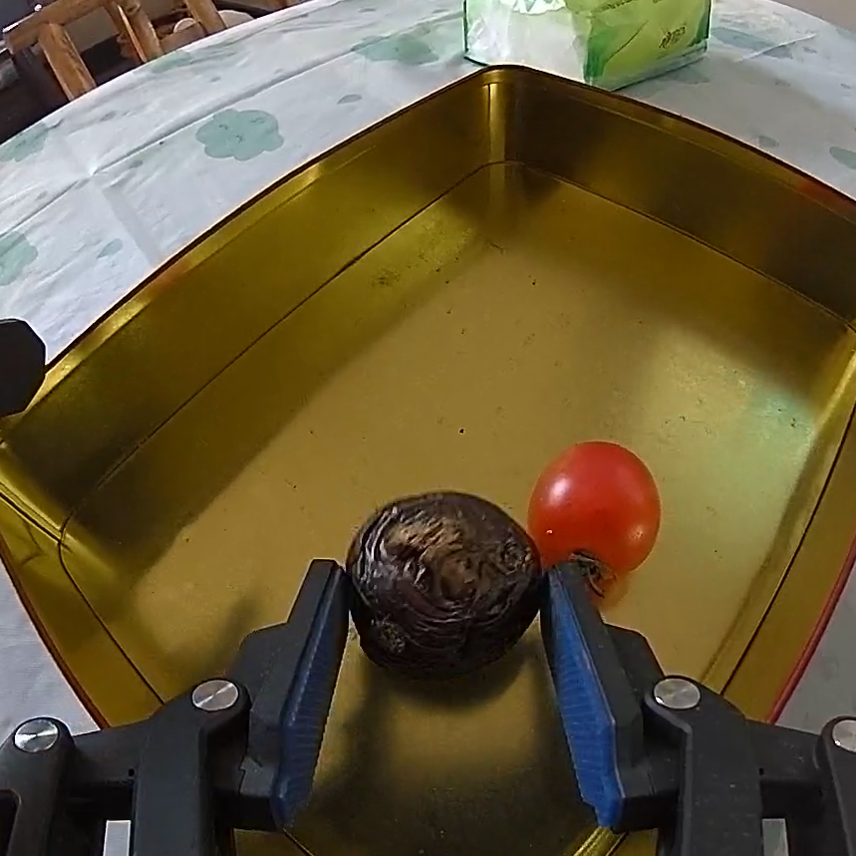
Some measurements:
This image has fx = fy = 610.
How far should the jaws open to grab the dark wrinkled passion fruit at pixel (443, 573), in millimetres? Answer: approximately 33 millimetres
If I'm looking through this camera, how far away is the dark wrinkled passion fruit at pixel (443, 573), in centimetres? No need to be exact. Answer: approximately 10 centimetres
